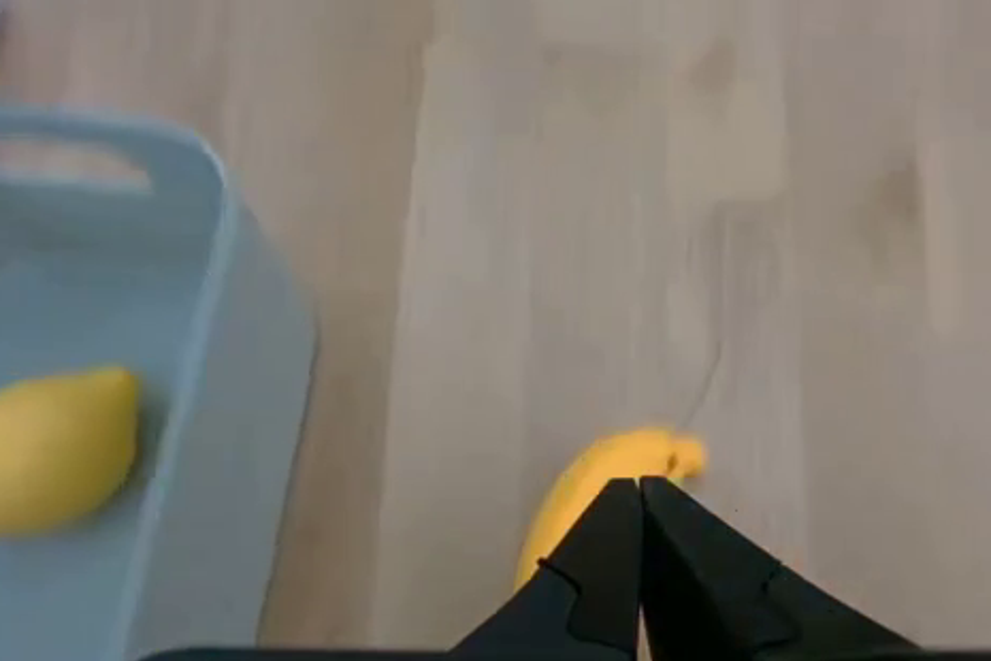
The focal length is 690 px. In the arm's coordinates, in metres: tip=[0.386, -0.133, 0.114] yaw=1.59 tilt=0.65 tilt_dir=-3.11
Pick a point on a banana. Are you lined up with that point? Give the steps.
Banana: at (638, 455)
Spot straight below the gripper: (606, 547)
Offset right in the picture ≈ 0.008 m
Offset up in the picture ≈ 0.024 m
Picture right, in the arm's axes = (cos(yaw), sin(yaw)) = (cos(1.59), sin(1.59)) = (-0.019, 1.000)
Picture up, in the arm's axes = (-sin(yaw), cos(yaw)) = (-1.000, -0.019)
Move = offset right × picture right + offset up × picture up = 0.008 × (-0.019, 1.000) + 0.024 × (-1.000, -0.019) = (-0.024, 0.008) m
Goal = tip + move = (0.386, -0.133) + (-0.024, 0.008) = (0.362, -0.125) m
Distance to move = √((-0.024)² + 0.008²) = 0.025 m
Lined up (within 0.02 m)? 0.025 ≥ 0.02, so no
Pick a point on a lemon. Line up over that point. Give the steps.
Lemon: at (41, 446)
Spot straight below the gripper: (606, 547)
Offset right in the picture ≈ -0.155 m
Offset up in the picture ≈ 0.024 m
Picture right, in the arm's axes = (cos(yaw), sin(yaw)) = (cos(1.59), sin(1.59)) = (-0.019, 1.000)
Picture up, in the arm's axes = (-sin(yaw), cos(yaw)) = (-1.000, -0.019)
Move = offset right × picture right + offset up × picture up = -0.155 × (-0.019, 1.000) + 0.024 × (-1.000, -0.019) = (-0.021, -0.155) m
Goal = tip + move = (0.386, -0.133) + (-0.021, -0.155) = (0.365, -0.288) m
Distance to move = √((-0.021)² + (-0.155)²) = 0.156 m
Lined up before the move (within 0.02 m)? 0.156 ≥ 0.02, so no
